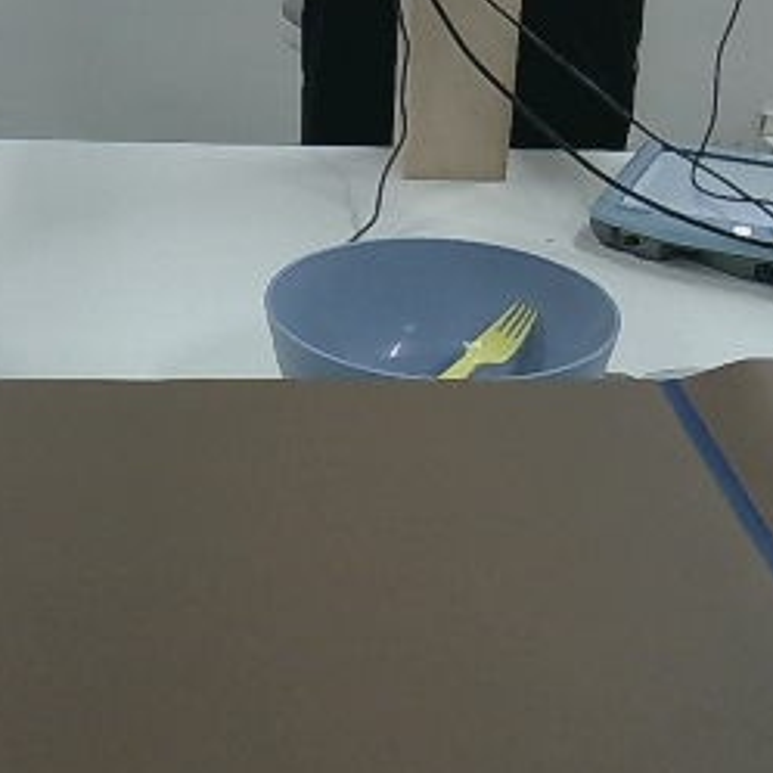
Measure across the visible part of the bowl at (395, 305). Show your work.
Real span ≈ 19.5 cm
Edge pixels: (268, 307), (616, 312)
Span in pixels = √((616 − 268)² + (312 − 307)²) = 348 px
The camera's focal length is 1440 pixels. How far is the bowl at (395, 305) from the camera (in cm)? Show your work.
Depth = focal length × real span ÷ span in pixels = 1440 × 19.5 ÷ 348 = 80.7 cm
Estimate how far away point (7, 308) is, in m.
0.974
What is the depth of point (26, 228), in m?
1.107
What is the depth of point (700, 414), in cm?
67.9
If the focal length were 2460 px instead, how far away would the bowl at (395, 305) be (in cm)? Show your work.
Depth = focal length × real span ÷ span in pixels = 2460 × 19.5 ÷ 348 = 137.8 cm
